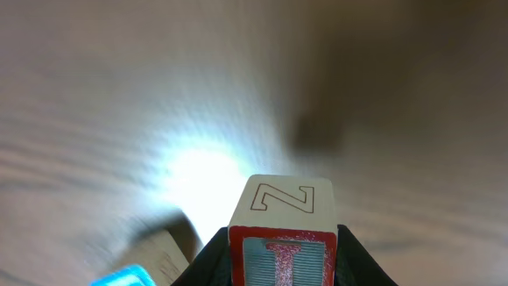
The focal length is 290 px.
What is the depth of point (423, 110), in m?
0.14
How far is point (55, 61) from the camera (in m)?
0.14
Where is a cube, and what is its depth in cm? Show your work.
Location: (283, 224)
Edges: (229, 239), (336, 239)
Size in the image = 336 - 229 = 107 px
Actual size ~ 2.9 cm
Depth = focal length * actual size / size in the image = 290 * 2.9 / 107 = 7.9 cm
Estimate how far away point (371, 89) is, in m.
0.14
